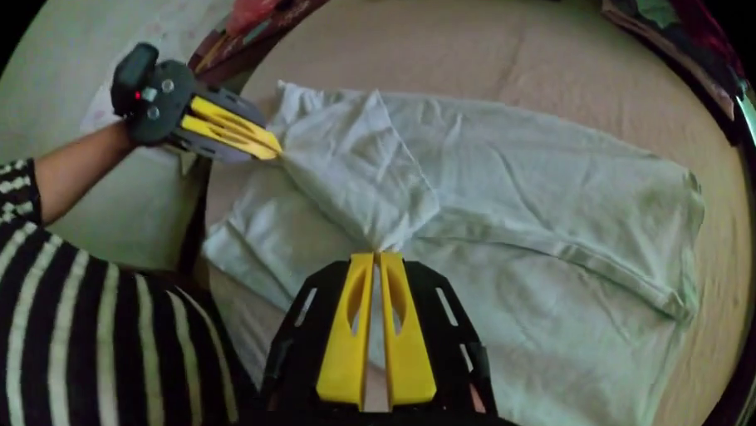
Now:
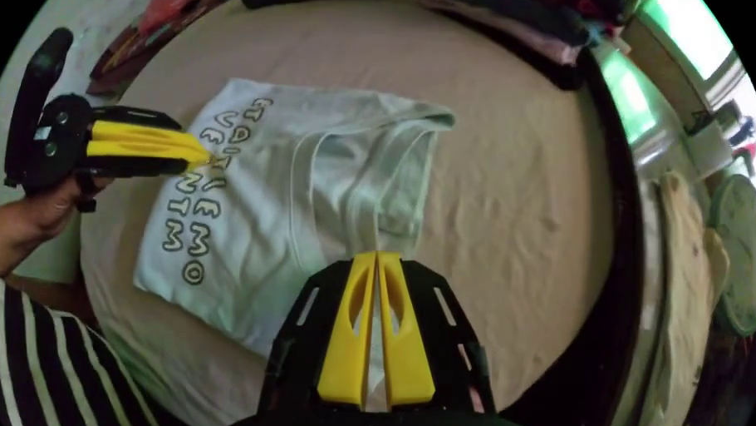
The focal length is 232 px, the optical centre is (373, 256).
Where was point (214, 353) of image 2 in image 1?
out of view
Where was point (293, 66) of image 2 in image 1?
[540, 77]
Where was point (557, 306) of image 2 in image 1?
out of view
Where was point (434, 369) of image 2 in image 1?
on the gripper
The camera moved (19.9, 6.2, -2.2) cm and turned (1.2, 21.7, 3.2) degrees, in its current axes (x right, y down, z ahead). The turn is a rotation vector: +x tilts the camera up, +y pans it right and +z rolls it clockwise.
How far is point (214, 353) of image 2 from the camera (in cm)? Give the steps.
In image 1: out of view, so can't triangulate
Estimated depth ≈ 18.6 cm
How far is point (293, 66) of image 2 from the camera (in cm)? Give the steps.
In image 1: (540, 77)
Lens distortion: too large to triangulate
Estimated depth ≈ 24.0 cm
